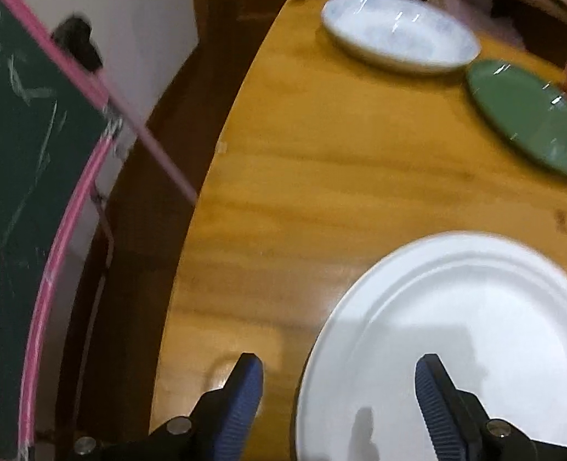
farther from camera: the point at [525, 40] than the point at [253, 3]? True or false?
False

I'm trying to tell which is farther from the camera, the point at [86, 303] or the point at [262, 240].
The point at [86, 303]

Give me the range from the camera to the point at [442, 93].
~29.0 cm

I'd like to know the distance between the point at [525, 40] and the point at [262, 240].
~116.2 cm

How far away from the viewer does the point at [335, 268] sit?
~20.0 cm

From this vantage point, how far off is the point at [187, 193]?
~65.5 cm

